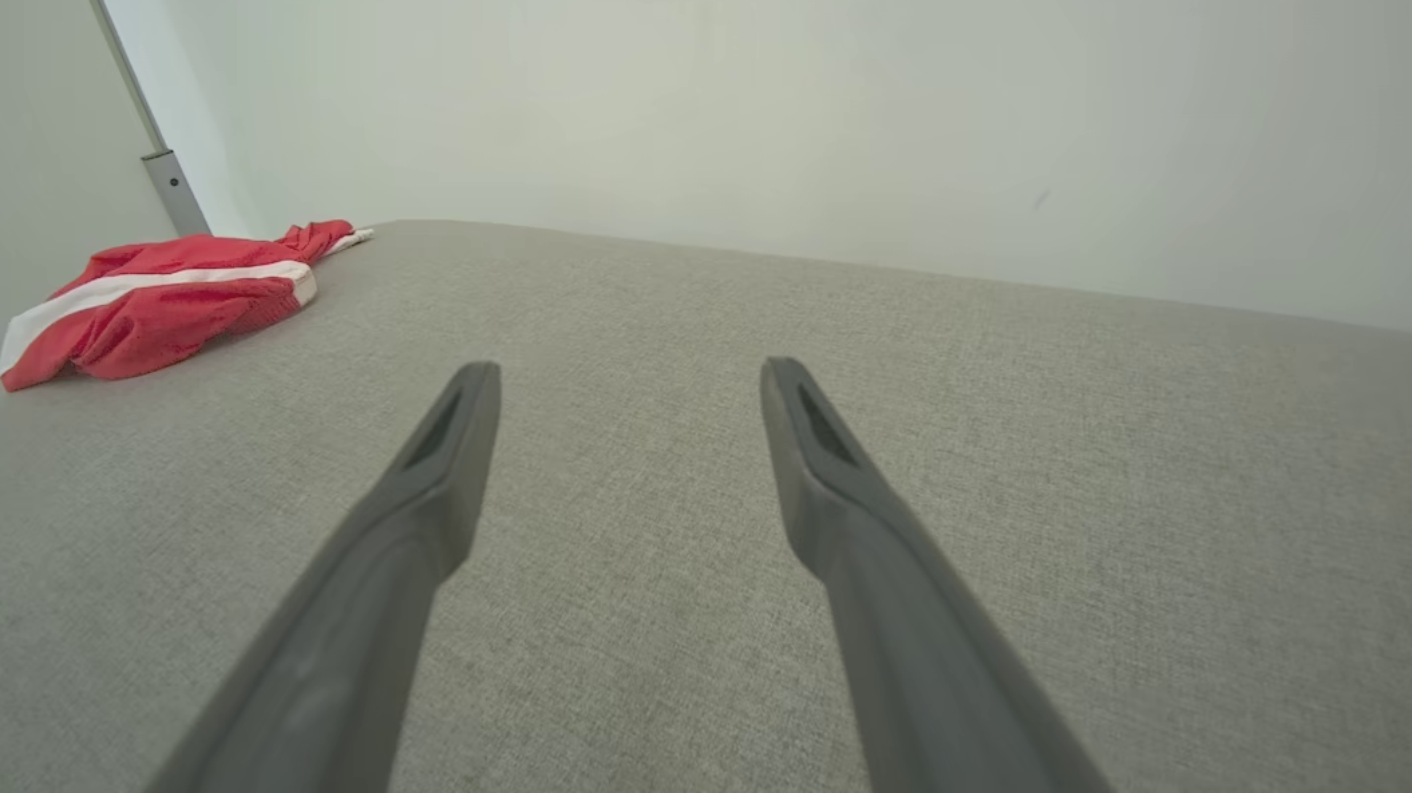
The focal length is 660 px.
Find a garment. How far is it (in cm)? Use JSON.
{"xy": [157, 304], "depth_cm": 37.2}
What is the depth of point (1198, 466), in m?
0.218
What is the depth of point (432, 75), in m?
0.736
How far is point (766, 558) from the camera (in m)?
0.210
